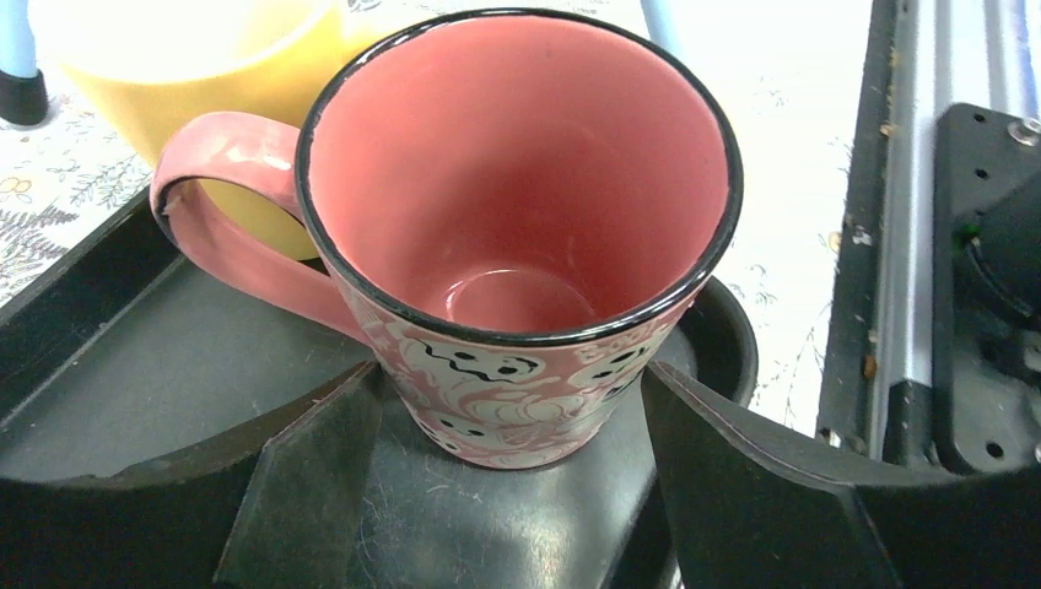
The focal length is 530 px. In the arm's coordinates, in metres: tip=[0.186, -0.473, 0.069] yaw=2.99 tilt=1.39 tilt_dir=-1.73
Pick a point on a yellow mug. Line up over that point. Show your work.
Yellow mug: at (258, 61)
Spot straight below the gripper: (508, 422)
Gap right in the picture ≈ -0.069 m
Gap up in the picture ≈ 0.061 m
Picture right, in the arm's axes = (cos(yaw), sin(yaw)) = (cos(2.99), sin(2.99)) = (-0.989, 0.151)
Picture up, in the arm's axes = (-sin(yaw), cos(yaw)) = (-0.151, -0.989)
Move = gap right * picture right + gap up * picture up = -0.069 * (-0.989, 0.151) + 0.061 * (-0.151, -0.989) = (0.059, -0.071) m
Goal = tip + move = (0.186, -0.473) + (0.059, -0.071) = (0.245, -0.544) m
Distance to move = sqrt(0.059^2 + (-0.071)^2) = 0.092 m
Already lined up (within 0.02 m)? 0.092 >= 0.02, so no
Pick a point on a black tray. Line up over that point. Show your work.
Black tray: at (150, 358)
Spot straight below the gripper: (508, 422)
Gap right in the picture ≈ -0.138 m
Gap up in the picture ≈ 0.021 m
Picture right, in the arm's axes = (cos(yaw), sin(yaw)) = (cos(2.99), sin(2.99)) = (-0.989, 0.151)
Picture up, in the arm's axes = (-sin(yaw), cos(yaw)) = (-0.151, -0.989)
Move = gap right * picture right + gap up * picture up = -0.138 * (-0.989, 0.151) + 0.021 * (-0.151, -0.989) = (0.133, -0.042) m
Goal = tip + move = (0.186, -0.473) + (0.133, -0.042) = (0.319, -0.515) m
Distance to move = sqrt(0.133^2 + (-0.042)^2) = 0.139 m
Already lined up (within 0.02 m)? 0.139 >= 0.02, so no
